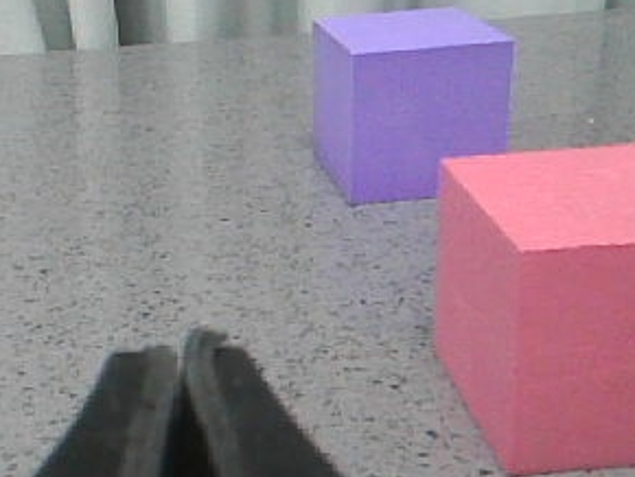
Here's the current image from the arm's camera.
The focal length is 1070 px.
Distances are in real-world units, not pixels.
Question: What's the as-the-crow-flies distance from the spot at (160, 316) to the spot at (439, 423)? Roughly is fine. Reply in plain English.
Answer: 10 centimeters

Question: The spot at (373, 108) and the spot at (439, 423): which of them is farther from the lens? Reply in plain English.
Answer: The spot at (373, 108) is the more distant one.

Question: How much distance separates the camera from the spot at (160, 316)? Roughly is fine. Reply in plain English.
Answer: Roughly 34 centimeters.

Question: closer one? the spot at (18, 359) / the spot at (393, 128)
Reply in plain English.
Answer: It's the spot at (18, 359).

Question: How far is the spot at (430, 152) from where the picture was taken? Roughly is fine. Reply in plain English.
Answer: It's roughly 41 centimeters from the lens.

Question: The spot at (187, 434) — depth? Roughly is fine. Reply in plain English.
Answer: Close to 11 centimeters.

Question: Estimate, in the real 3D scene, the distance from the spot at (393, 128) to the spot at (430, 152). Roughly is fine. Reply in plain English.
Answer: Around 2 centimeters.

